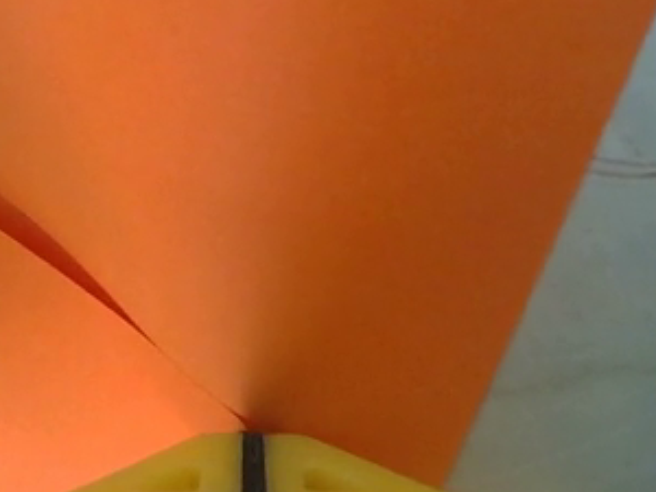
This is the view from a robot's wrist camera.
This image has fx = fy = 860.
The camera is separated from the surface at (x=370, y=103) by 8.1 cm.
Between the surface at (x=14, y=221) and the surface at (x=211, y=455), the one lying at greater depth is the surface at (x=14, y=221).
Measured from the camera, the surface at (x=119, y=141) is 10.0 cm away.
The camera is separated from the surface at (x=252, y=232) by 9.5 cm.
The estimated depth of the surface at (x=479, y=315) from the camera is 8.5 cm.
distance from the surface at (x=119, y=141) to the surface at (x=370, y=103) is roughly 3.4 cm
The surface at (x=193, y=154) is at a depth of 9.5 cm.
